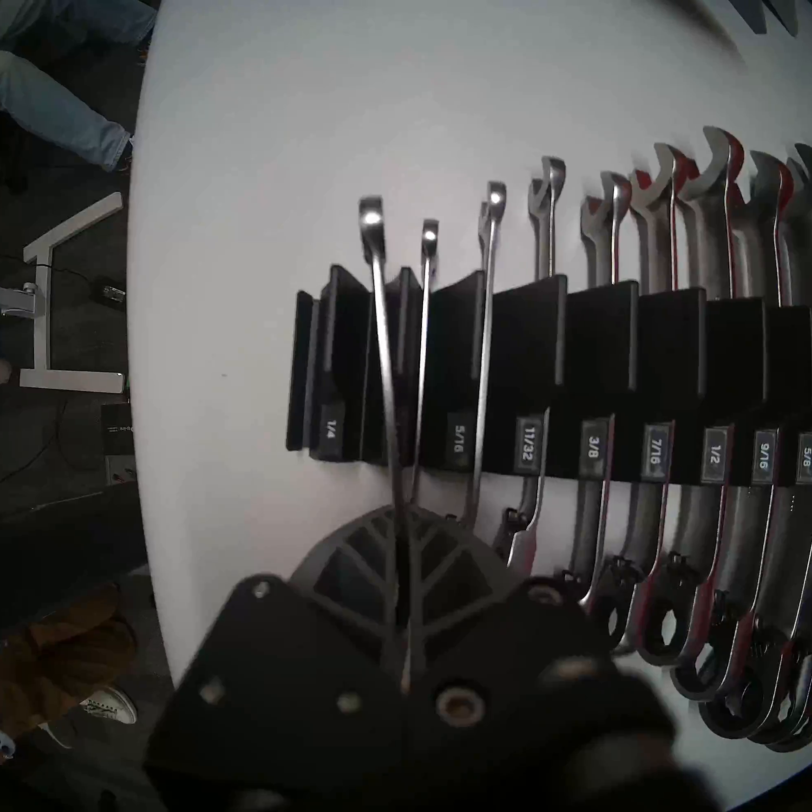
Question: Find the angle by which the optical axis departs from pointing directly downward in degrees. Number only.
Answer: 5

